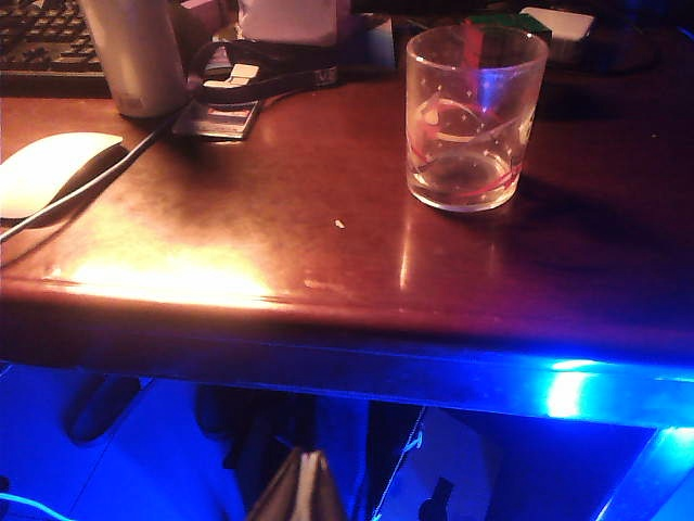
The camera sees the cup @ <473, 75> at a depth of 25.8 cm.
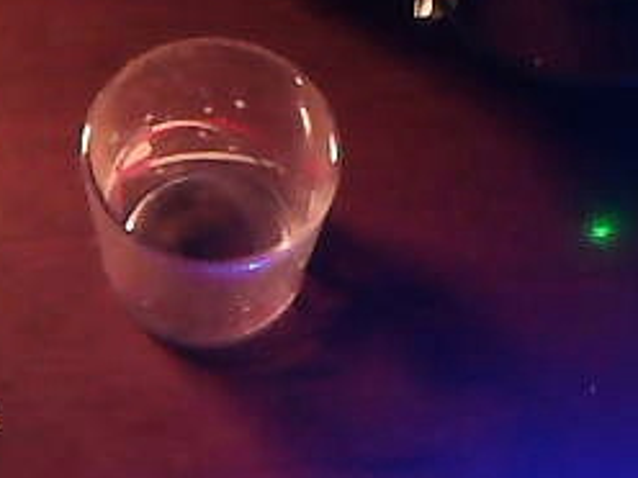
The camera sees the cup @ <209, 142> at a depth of 42.9 cm.
